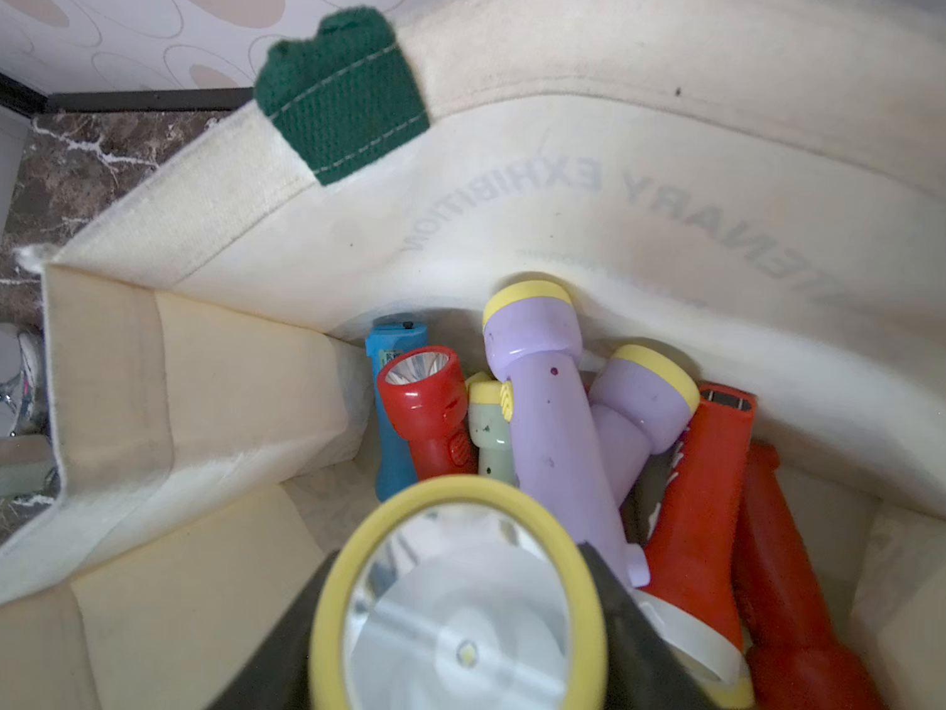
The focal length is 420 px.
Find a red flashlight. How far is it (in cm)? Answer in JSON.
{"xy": [422, 388], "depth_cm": 20.9}
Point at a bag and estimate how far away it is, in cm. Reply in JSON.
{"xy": [774, 166], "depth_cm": 9.4}
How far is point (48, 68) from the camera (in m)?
0.485
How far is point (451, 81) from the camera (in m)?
0.113
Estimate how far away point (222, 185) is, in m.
0.114
